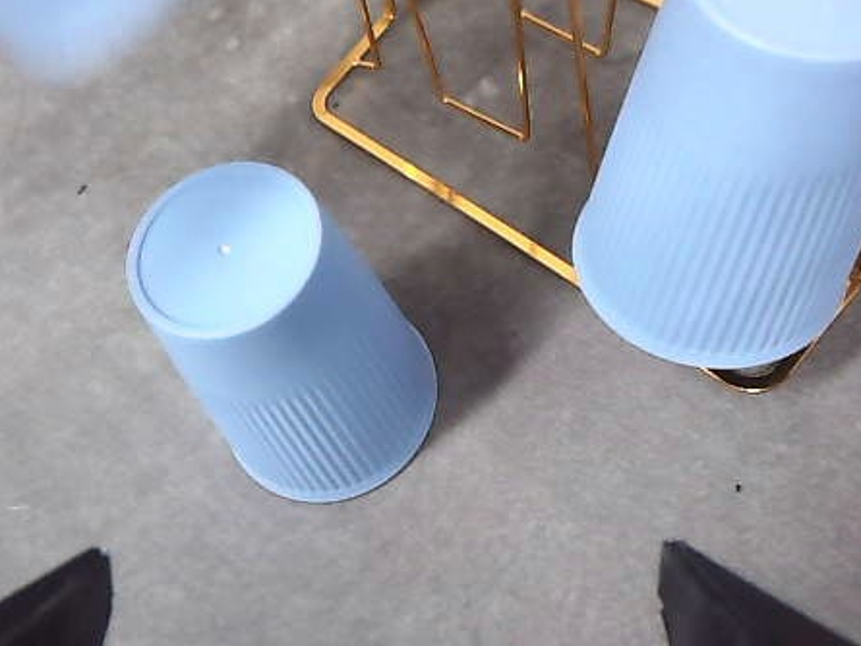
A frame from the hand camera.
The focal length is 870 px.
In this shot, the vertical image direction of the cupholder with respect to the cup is up.
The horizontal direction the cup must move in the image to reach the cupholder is right.
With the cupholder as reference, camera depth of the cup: closer.
